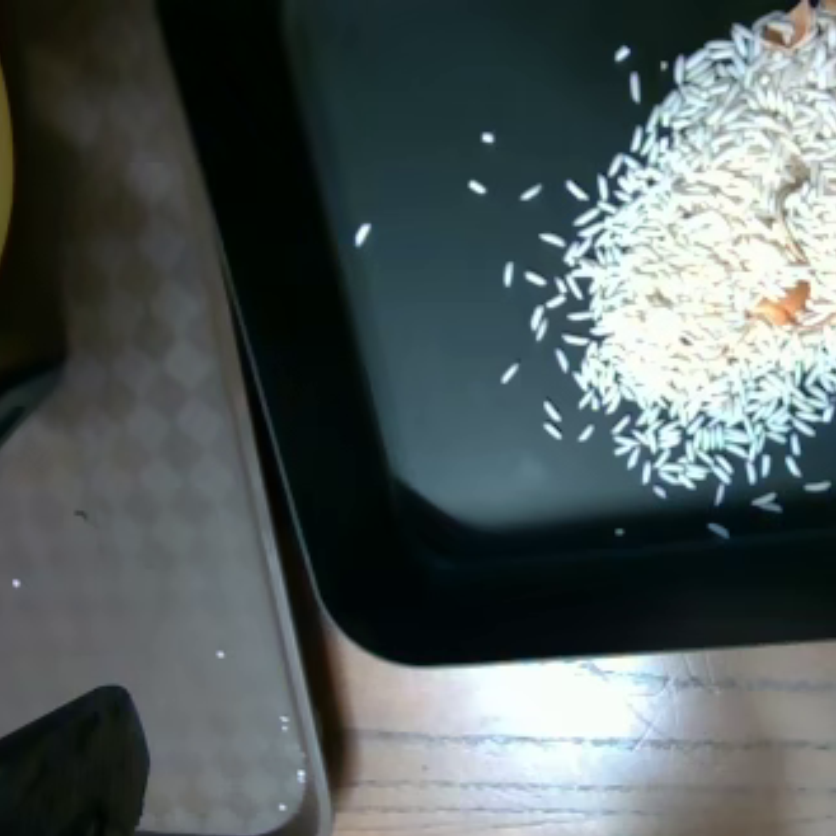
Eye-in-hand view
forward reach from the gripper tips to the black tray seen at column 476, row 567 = 0.138 meters
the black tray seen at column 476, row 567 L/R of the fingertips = left
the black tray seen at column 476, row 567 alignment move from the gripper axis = 0.018 meters left, then 0.062 meters down
